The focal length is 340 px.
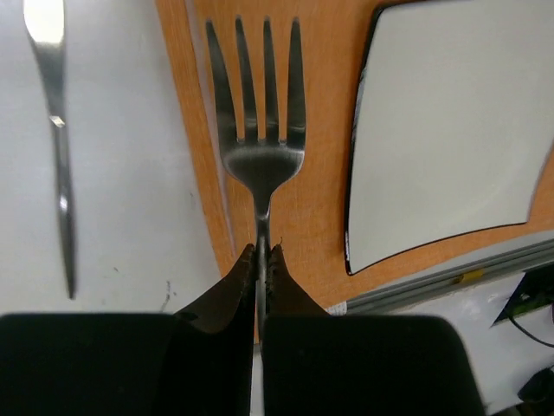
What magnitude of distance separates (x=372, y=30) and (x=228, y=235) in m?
0.162

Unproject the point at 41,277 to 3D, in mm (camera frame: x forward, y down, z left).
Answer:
(244, 48, 171)

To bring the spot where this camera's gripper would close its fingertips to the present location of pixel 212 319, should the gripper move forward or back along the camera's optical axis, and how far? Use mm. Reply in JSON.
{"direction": "back", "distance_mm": 76}

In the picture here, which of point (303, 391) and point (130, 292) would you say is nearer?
point (303, 391)

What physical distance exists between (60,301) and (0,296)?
37 millimetres

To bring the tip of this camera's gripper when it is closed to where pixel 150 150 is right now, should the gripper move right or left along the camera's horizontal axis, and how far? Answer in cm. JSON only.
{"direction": "left", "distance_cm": 7.6}

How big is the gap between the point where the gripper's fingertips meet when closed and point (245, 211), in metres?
0.103

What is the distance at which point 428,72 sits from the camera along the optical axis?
229 mm

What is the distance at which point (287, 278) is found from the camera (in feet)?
0.341

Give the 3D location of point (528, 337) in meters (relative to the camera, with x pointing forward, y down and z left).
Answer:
(0.639, 0.240, -0.478)

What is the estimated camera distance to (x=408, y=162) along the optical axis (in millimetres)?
271

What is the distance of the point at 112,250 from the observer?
0.251 metres

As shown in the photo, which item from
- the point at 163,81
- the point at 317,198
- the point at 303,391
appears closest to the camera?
the point at 303,391

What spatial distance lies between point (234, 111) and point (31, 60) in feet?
0.382

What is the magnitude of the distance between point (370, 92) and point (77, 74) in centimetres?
17.4

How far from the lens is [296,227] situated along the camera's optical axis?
0.931 feet

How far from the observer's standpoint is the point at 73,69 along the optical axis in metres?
0.181

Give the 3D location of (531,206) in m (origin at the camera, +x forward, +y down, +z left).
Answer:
(0.376, -0.005, -0.284)

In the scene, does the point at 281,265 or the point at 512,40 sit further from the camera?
the point at 512,40

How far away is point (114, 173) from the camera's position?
0.219 m

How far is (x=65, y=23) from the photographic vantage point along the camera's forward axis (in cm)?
16.9

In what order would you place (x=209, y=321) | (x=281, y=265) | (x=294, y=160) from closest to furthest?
(x=209, y=321)
(x=281, y=265)
(x=294, y=160)

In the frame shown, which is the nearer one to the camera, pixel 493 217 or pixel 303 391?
pixel 303 391

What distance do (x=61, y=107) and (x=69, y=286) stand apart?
0.447ft

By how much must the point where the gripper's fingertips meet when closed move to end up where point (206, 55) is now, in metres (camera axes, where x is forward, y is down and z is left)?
(0.034, -0.101, 0.032)

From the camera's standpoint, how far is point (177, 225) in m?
0.256

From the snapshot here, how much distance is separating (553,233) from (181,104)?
509 millimetres
